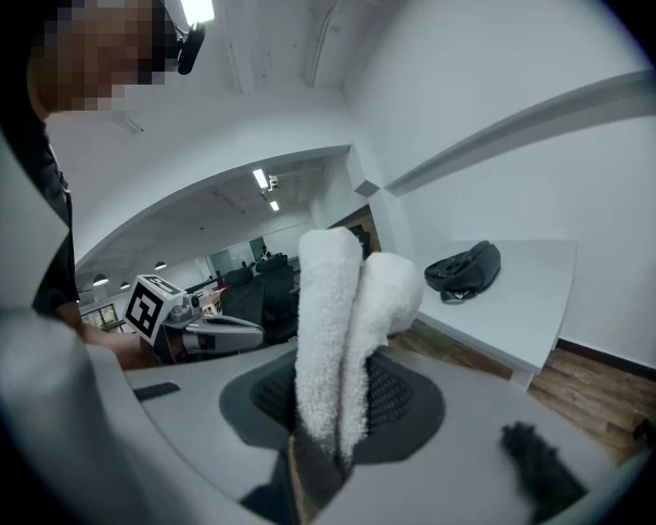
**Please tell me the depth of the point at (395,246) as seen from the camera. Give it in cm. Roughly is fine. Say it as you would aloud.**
one hundred ninety-one centimetres

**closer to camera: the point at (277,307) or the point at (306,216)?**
the point at (277,307)

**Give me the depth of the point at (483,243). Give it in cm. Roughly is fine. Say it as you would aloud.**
fifty-one centimetres

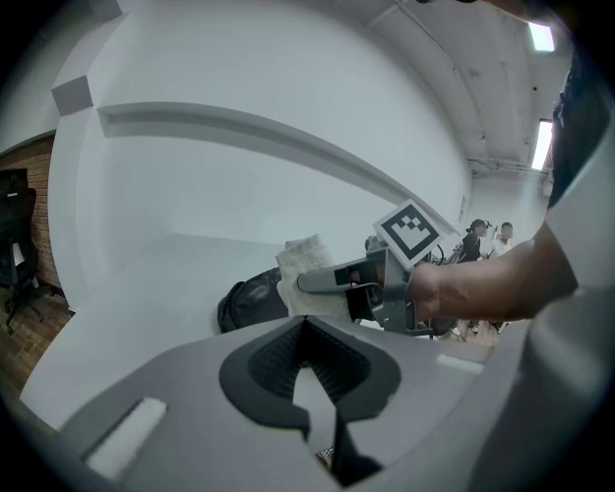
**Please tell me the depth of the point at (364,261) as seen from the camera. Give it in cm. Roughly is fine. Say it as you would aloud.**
seventeen centimetres

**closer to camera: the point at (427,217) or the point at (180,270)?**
the point at (427,217)

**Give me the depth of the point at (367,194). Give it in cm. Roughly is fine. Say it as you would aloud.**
one hundred twenty-five centimetres

